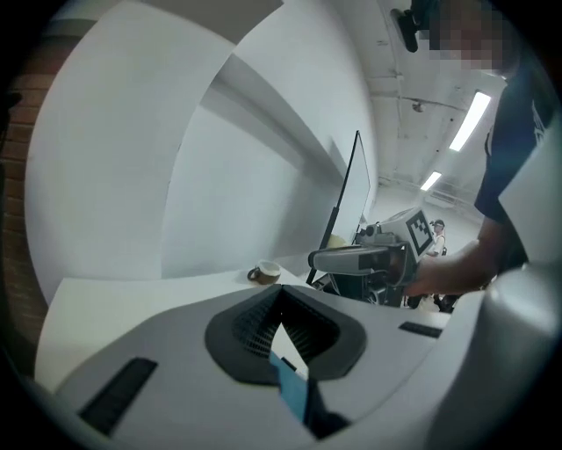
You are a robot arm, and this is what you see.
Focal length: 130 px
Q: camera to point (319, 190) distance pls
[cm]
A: 119.6 centimeters
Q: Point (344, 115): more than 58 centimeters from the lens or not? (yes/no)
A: yes
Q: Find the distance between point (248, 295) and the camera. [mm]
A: 85 millimeters
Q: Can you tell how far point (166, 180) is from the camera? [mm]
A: 254 millimeters
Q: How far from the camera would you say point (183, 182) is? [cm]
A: 42.0 centimeters
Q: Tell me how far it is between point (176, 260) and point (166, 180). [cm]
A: 38.5 centimeters
